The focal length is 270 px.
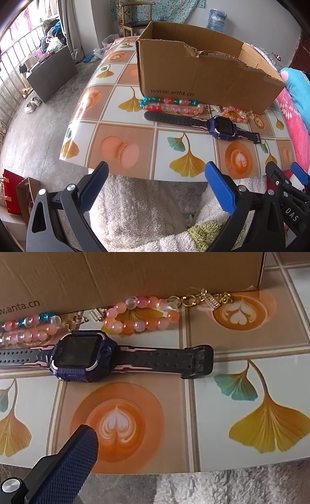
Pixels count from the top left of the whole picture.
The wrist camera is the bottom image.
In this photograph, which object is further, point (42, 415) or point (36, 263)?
point (42, 415)

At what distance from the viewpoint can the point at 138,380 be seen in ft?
0.570

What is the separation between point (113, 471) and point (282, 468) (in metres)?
0.092

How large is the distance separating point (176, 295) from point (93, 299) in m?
0.060

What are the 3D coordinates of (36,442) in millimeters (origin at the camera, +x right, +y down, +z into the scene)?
(-80, 43, 165)

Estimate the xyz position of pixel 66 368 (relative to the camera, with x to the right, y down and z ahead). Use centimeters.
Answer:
(-6.0, -0.5, 17.8)

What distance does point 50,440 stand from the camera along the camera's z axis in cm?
16.4

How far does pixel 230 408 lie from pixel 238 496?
0.051 metres

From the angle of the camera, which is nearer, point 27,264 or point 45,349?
point 27,264

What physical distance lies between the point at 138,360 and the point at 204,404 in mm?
53

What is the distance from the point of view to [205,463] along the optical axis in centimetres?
13.9

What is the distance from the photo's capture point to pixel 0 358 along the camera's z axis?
21.2 cm

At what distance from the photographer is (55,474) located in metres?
0.084

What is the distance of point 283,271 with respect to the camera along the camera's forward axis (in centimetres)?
19.9

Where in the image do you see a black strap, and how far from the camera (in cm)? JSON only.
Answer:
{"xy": [153, 360], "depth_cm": 17.7}

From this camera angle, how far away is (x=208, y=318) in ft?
0.613

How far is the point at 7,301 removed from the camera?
17.7 centimetres

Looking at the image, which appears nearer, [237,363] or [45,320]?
[237,363]
